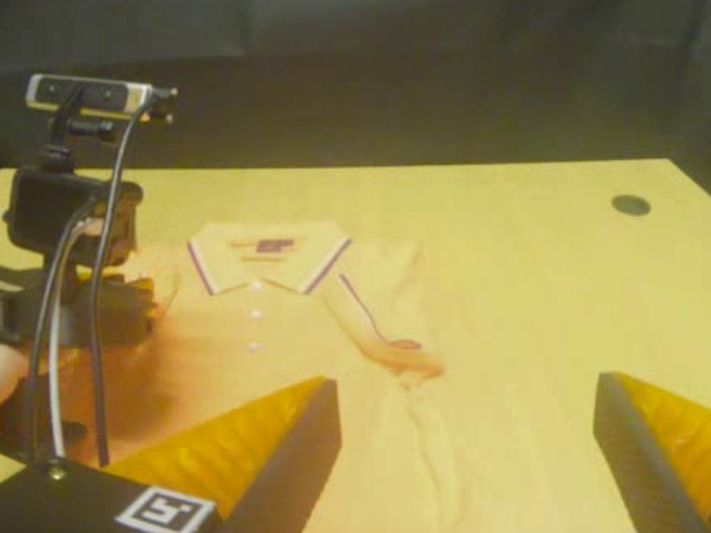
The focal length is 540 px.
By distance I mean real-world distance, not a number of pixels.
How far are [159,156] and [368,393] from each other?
1.665 feet

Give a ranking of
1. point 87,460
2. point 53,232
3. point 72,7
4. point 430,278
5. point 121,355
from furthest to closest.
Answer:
point 72,7 → point 430,278 → point 121,355 → point 87,460 → point 53,232

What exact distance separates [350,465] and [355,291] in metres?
0.190

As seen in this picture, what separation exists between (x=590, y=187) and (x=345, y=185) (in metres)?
0.327

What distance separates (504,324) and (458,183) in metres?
0.279

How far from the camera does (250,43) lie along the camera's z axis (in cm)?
60.4

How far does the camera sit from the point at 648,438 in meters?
0.109

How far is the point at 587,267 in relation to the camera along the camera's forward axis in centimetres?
50.2

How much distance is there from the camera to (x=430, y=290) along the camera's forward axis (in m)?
0.498

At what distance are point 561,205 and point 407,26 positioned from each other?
1.059 ft

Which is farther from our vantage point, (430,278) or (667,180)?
(667,180)

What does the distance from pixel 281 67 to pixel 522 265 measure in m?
0.408

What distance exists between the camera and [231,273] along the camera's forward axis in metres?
0.522

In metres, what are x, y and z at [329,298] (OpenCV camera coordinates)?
(-0.025, 0.034, 0.488)

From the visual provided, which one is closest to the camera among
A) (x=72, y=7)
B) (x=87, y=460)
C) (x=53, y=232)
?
(x=53, y=232)

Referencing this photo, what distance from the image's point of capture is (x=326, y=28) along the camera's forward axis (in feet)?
1.938

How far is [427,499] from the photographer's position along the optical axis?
0.327m

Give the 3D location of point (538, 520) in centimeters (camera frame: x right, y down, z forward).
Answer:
(10.7, 20.2, 29.9)

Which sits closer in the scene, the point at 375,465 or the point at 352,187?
the point at 375,465

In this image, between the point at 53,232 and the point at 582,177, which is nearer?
the point at 53,232

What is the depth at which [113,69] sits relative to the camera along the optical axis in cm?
62.7

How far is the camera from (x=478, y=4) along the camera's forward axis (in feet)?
1.845

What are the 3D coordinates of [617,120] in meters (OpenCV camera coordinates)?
(0.378, -0.234, 0.660)
